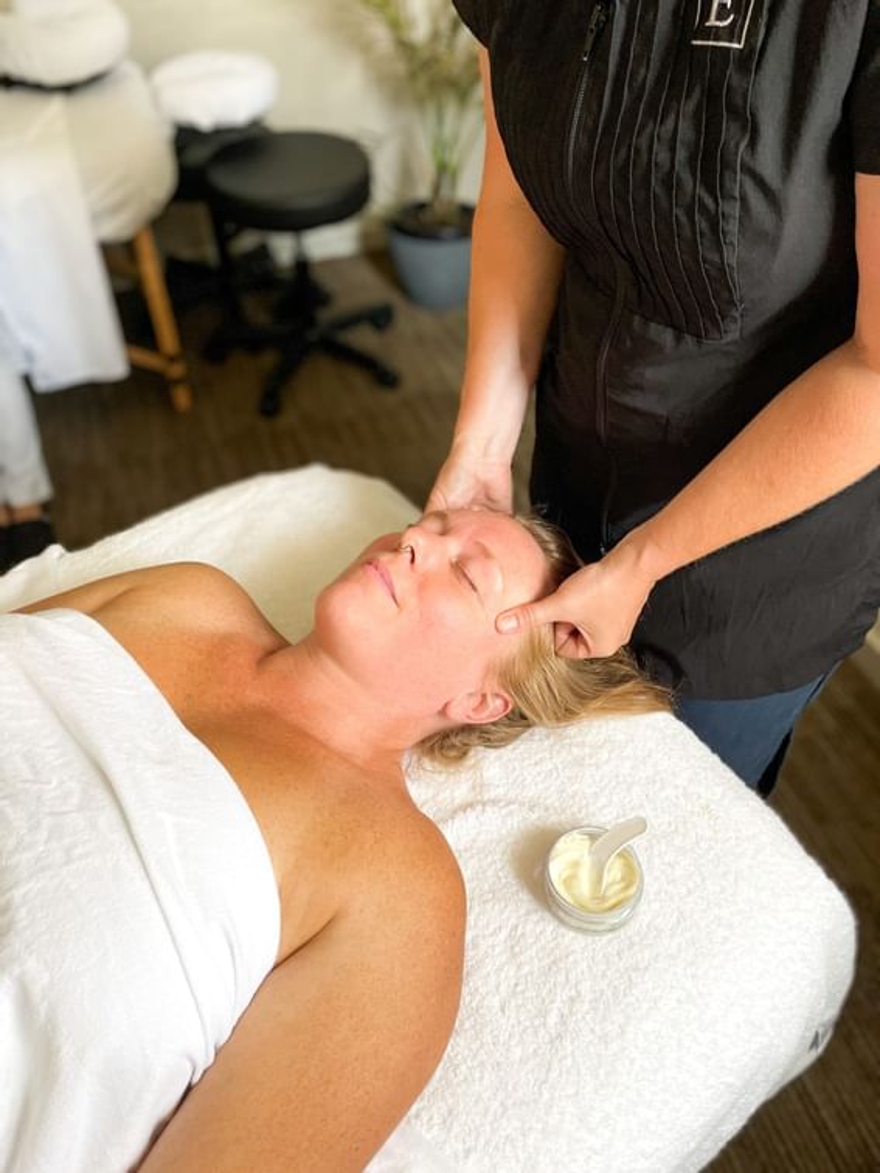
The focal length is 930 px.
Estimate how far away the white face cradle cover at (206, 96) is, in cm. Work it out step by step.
Edge pixels: (155, 99), (278, 80)
Real size: about 36.5 cm
Size in pixels = sqrt((278 - 155)^2 + (99 - 80)^2) = 124 px
Distance = focal length * real size / size in pixels = 930 * 36.5 / 124 = 273.8 cm
